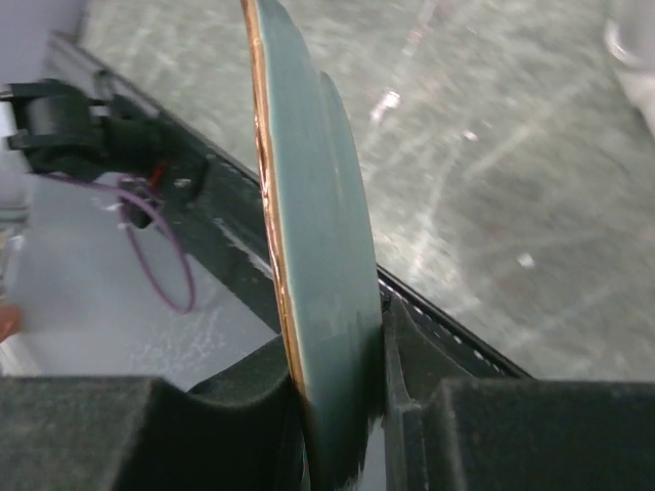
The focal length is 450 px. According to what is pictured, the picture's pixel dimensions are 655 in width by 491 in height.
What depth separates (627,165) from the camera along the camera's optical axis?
276mm

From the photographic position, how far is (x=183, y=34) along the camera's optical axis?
53.3 cm

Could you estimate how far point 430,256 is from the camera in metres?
0.365

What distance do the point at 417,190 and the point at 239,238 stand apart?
212mm

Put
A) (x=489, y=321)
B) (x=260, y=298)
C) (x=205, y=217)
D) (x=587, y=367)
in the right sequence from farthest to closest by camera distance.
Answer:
(x=205, y=217), (x=260, y=298), (x=489, y=321), (x=587, y=367)

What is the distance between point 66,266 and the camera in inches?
28.47

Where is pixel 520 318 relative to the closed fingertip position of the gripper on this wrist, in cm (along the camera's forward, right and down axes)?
(17.5, 13.6, 3.8)

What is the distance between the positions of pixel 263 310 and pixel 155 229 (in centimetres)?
20.2

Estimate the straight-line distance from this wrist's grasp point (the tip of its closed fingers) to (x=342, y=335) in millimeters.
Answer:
58

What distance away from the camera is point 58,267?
2.421 feet

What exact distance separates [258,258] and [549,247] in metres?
0.286

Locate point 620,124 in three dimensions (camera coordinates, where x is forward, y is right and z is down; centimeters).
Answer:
(27.7, 19.7, -8.2)

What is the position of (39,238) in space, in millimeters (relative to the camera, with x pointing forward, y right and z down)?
(769, -465, -11)

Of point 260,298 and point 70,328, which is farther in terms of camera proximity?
point 70,328

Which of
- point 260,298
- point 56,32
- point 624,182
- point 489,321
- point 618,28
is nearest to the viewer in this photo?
point 618,28

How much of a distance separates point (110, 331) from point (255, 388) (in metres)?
0.664

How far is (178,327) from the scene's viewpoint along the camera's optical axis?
1.853ft

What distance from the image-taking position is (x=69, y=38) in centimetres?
68.3

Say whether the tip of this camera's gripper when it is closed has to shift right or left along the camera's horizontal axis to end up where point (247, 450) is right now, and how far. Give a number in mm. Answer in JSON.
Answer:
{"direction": "left", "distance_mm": 20}

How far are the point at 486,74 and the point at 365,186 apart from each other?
137 mm

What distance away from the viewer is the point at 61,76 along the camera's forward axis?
0.697 meters

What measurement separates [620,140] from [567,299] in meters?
0.115

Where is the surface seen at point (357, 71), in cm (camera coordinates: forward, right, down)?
(39.6, 2.8, -15.7)

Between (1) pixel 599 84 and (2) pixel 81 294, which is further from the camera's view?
(2) pixel 81 294

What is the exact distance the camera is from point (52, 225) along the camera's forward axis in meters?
0.741

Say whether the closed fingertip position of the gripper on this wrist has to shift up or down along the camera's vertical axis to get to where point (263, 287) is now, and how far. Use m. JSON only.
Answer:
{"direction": "down", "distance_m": 0.026}

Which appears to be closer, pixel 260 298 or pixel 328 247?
pixel 328 247
